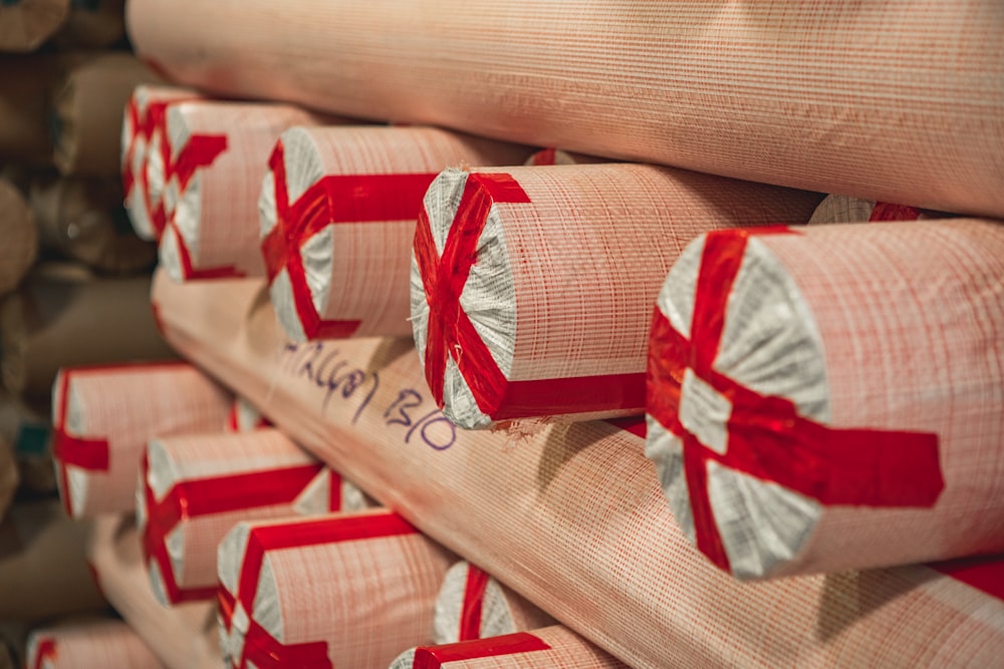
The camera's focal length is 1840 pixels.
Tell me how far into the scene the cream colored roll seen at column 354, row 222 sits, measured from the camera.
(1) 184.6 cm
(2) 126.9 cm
(1) 184.6 cm
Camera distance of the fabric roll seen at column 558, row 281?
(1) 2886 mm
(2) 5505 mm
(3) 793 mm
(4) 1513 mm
(4) 1513 mm
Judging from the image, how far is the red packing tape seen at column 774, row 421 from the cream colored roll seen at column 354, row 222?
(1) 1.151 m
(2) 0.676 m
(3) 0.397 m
(2) 0.676 m
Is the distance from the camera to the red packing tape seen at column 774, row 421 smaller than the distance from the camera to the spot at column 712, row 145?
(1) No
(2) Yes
(2) Yes
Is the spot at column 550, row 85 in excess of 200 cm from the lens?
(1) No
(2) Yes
(1) No
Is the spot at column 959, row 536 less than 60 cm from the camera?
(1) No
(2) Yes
(1) No
